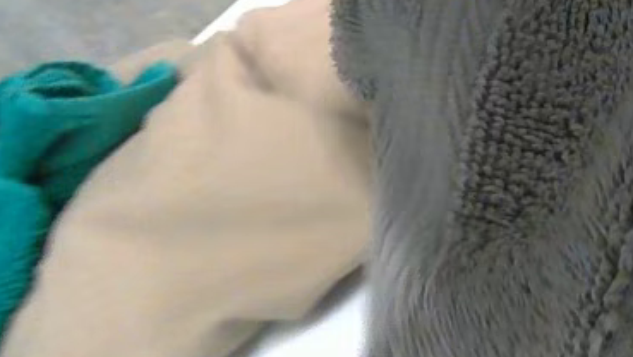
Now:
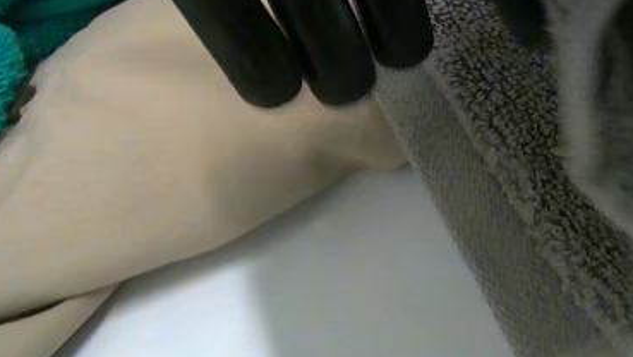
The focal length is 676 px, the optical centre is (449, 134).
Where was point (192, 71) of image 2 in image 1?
[144, 237]
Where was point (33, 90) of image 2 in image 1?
[50, 245]
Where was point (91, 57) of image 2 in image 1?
[80, 220]
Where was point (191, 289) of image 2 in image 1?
out of view
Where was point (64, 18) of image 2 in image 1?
[75, 168]
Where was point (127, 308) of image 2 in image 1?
out of view
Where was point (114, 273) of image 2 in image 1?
out of view
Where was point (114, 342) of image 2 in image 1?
out of view
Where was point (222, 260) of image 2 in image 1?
out of view
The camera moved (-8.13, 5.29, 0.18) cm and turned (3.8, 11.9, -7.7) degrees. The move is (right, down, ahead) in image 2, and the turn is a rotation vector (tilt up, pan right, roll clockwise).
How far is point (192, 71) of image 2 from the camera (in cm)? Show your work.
In image 1: (144, 237)
Lens distortion: small
Corrected for the turn = (144, 237) rotated by (-3.8, -11.9, 7.7) degrees = (-67, 242)
Disparity in x = -67 − 192 = -259 px
Pixels from centre = -67 − 449 = -516 px
Depth = (focal length × move right − pixels from centre × move ahead) ÷ disparity = (676 × (-8.13) − (-516) × 0.18) ÷ (-259) = (-5495.88 − (-92.88)) ÷ (-259) = -5403 ÷ (-259) = 20.9 cm
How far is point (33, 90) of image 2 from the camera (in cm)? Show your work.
In image 1: (50, 245)
Lens distortion: small
Corrected for the turn = (50, 245) rotated by (-3.8, -11.9, 7.7) degrees = (-194, 239)
Disparity in x = -194 − 33 = -227 px
Pixels from centre = -194 − 449 = -643 px
Depth = (focal length × move right − pixels from centre × move ahead) ÷ disparity = (676 × (-8.13) − (-643) × 0.18) ÷ (-227) = (-5495.88 − (-115.74)) ÷ (-227) = -5380.14 ÷ (-227) = 23.7 cm
